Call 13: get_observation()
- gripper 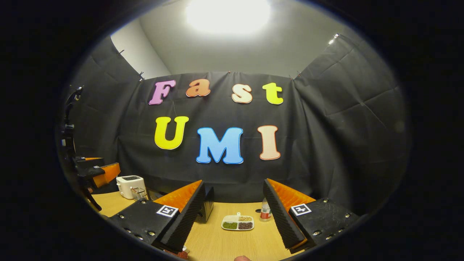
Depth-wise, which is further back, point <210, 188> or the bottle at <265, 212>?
It would be point <210, 188>.
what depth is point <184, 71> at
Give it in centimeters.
Depth: 238.6 cm.
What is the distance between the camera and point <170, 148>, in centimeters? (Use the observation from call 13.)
Looks like 80.5 cm.
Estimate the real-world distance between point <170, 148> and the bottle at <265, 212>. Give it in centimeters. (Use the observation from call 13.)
~80.0 cm
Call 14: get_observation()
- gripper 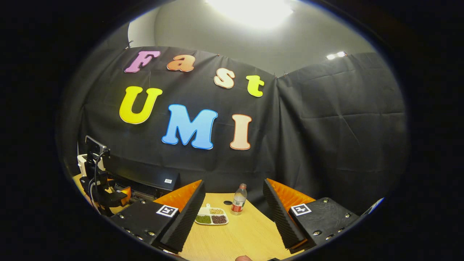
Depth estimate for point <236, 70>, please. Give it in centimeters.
Close to 96.1 cm.
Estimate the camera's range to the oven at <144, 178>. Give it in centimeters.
Approximately 33.7 cm.
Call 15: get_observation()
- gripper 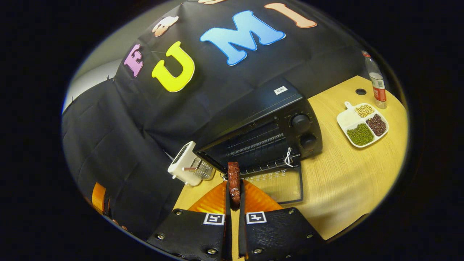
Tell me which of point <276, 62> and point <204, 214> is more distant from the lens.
Point <276, 62> sits farther back.
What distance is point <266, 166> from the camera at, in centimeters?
27.4 cm from the camera.
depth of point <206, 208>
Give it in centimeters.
About 7.5 cm from the camera.
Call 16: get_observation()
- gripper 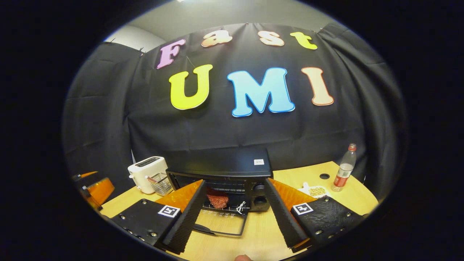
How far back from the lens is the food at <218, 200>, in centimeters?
Around 29.7 cm.
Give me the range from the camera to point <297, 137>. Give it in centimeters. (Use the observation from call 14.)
85.3 cm or so.
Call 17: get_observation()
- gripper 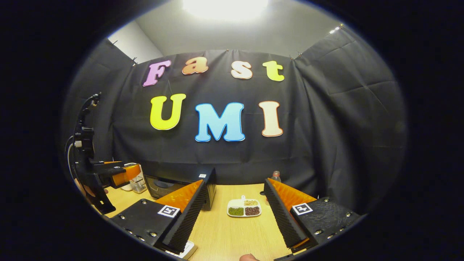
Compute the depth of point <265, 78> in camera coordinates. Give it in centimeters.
The depth is 85.7 cm.
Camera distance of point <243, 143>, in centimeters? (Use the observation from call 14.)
It's roughly 84.9 cm from the lens.
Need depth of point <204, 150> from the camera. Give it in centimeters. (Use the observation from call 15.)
About 30.8 cm from the camera.
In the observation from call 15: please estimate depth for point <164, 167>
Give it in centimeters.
Roughly 79.8 cm from the viewpoint.
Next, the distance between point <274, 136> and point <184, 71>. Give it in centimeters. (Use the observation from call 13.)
281.3 cm
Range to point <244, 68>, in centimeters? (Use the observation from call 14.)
Somewhere near 101.2 cm.
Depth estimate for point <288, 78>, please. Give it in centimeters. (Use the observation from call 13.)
That's 112.0 cm.
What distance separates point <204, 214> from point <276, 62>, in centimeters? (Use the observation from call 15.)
Around 56.3 cm.
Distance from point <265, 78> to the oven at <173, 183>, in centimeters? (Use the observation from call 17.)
Around 102.7 cm.
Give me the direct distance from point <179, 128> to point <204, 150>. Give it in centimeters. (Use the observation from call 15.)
That's roughly 51.1 cm.
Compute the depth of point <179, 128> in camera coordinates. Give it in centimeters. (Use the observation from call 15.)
72.7 cm or so.
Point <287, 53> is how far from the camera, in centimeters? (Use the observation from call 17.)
It's about 99.0 cm away.
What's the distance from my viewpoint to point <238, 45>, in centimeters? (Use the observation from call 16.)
The depth is 56.8 cm.
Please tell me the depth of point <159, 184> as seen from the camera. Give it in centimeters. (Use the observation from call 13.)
It's 70.8 cm away.
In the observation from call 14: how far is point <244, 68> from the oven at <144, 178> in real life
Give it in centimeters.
125.0 cm or so.
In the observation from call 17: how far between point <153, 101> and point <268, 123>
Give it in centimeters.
Approximately 91.8 cm.
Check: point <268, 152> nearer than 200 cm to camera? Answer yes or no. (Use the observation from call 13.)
Yes
